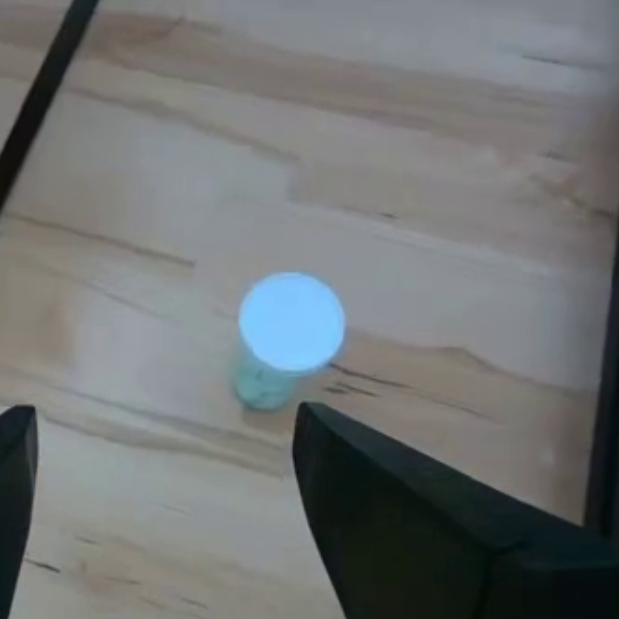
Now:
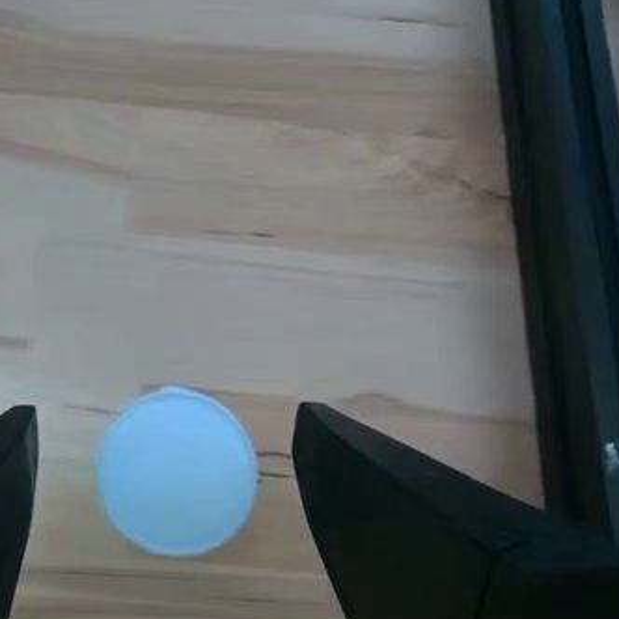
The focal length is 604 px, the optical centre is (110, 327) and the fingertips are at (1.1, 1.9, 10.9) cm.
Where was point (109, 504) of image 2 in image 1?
[251, 345]
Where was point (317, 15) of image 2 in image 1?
[475, 51]
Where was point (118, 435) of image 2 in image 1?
[254, 302]
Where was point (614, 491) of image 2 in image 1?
out of view
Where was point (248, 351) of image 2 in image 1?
[361, 298]
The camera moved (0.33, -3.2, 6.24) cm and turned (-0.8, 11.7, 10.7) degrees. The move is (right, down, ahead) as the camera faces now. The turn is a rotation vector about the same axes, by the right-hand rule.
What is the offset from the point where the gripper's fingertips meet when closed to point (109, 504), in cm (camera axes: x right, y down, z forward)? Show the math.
Same point in image 1: (251, 345)
Lens distortion: small
Corrected for the turn = (251, 345) rotated by (0.8, -11.7, -10.7) degrees = (126, 322)
Shift in y = 322 - 504 = -182 px
Pixels from centre = 322 - 327 = -5 px
Depth = (focal length · move down - pixels from centre · move ahead) / shift = (604 · (-3.2) - (-5) · 6.24) / (-182) = (-1932.8 - (-31.2)) / (-182) = -1901.6 / (-182) = 10.4 cm
Right of the camera = (x - centre x) · depth / focal length = (109 - 110) · 10.4 / 604 = 0.0 cm
Down from the camera = (y - centre y) · depth / focal length = (504 - 327) · 10.4 / 604 = 3.0 cm
From the fingertips = (right, down, depth) - fingertips = (0.0, 3.0, 10.4) - (1.1, 1.9, 10.9) = (-1.1, 1.1, -0.5) cm
If I closed now, would that point be between the fingertips? yes
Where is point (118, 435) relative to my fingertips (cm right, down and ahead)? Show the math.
Same point in image 1: (254, 302)
Lens distortion: small
Corrected for the turn = (254, 302) rotated by (0.8, -11.7, -10.7) degrees = (121, 280)
Shift in y = 280 - 435 = -155 px
Pixels from centre = 280 - 327 = -47 px
Depth = (focal length · move down - pixels from centre · move ahead) / shift = (604 · (-3.2) - (-47) · 6.24) / (-155) = (-1932.8 - (-293.28)) / (-155) = -1639.52 / (-155) = 10.6 cm
Right of the camera = (x - centre x) · depth / focal length = (118 - 110) · 10.6 / 604 = 0.1 cm
Down from the camera = (y - centre y) · depth / focal length = (435 - 327) · 10.6 / 604 = 1.9 cm
From the fingertips = (right, down, depth) - fingertips = (0.1, 1.9, 10.6) - (1.1, 1.9, 10.9) = (-1.0, 0.0, -0.3) cm
If I closed now, would that point be between the fingertips? yes
